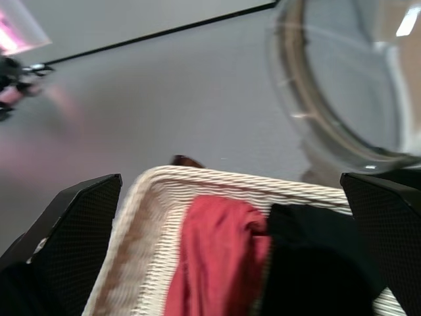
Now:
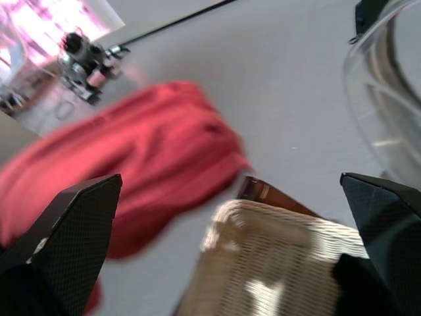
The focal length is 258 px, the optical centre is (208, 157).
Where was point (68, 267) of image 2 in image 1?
on the gripper
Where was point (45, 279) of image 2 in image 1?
on the gripper
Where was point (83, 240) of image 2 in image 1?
on the gripper
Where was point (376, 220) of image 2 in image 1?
on the gripper
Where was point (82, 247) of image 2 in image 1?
on the gripper
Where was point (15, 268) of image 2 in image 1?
on the gripper
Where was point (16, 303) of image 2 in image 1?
on the gripper
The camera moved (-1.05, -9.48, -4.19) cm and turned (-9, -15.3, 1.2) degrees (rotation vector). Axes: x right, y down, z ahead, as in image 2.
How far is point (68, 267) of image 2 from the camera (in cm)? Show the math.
Same point in image 1: it moves with the camera, so can't triangulate
Depth ~ 7.1 cm
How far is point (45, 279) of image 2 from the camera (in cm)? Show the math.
Same point in image 1: it moves with the camera, so can't triangulate
Depth ~ 6.2 cm
